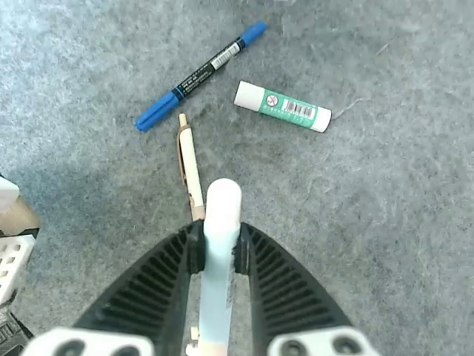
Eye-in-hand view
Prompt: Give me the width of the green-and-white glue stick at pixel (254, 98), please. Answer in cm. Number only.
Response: 1.9

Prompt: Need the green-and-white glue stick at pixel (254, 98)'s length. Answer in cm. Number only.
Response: 8.0

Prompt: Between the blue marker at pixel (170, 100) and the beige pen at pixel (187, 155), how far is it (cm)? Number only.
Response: 4.7

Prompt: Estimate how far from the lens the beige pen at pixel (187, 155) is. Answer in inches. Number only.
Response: 10.8

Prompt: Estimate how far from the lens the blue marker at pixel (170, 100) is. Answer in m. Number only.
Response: 0.273

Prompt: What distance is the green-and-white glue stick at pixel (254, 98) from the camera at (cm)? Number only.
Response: 27.4

